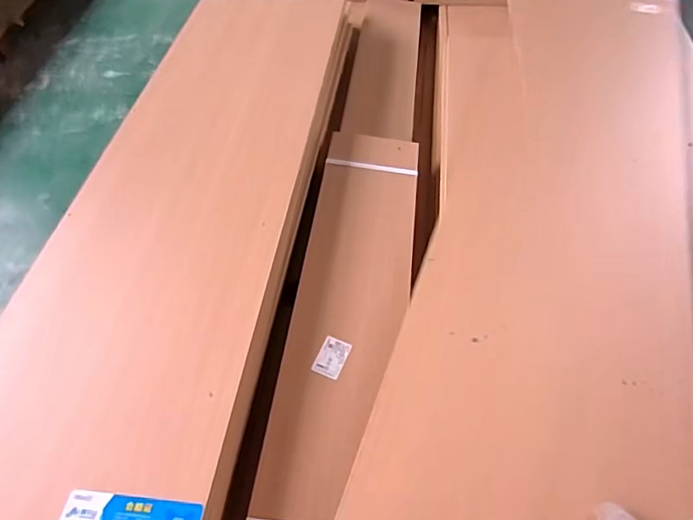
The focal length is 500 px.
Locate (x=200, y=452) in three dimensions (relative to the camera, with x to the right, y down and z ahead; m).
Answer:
(-0.172, 0.228, 0.589)

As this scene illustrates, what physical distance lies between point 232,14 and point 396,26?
0.445m

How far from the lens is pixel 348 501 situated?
1.849 feet

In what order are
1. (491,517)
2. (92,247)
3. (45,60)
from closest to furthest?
1. (491,517)
2. (92,247)
3. (45,60)

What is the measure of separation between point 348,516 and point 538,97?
0.912 metres

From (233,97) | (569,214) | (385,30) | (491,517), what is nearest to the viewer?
(491,517)

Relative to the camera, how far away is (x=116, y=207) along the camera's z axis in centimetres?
84.2

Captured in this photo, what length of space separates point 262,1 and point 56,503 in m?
1.188

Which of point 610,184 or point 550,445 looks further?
point 610,184

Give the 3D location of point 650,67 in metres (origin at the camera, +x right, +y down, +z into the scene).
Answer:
(0.669, -0.422, 1.097)

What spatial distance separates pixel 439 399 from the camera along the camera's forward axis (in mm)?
635

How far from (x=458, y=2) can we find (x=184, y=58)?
2.730 feet

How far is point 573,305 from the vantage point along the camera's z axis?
73.0 centimetres

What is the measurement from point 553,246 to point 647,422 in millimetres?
304

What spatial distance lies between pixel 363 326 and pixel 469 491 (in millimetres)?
278

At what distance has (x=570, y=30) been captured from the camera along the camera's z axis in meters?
1.237

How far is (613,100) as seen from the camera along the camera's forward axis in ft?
3.424

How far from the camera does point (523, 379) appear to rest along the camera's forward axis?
65.0cm

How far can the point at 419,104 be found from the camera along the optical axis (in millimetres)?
1280

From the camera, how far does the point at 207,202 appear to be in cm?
85.4

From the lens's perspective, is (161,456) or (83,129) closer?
(161,456)

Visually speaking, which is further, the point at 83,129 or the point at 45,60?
the point at 45,60

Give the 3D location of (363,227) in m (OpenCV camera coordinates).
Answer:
(0.031, -0.058, 0.886)
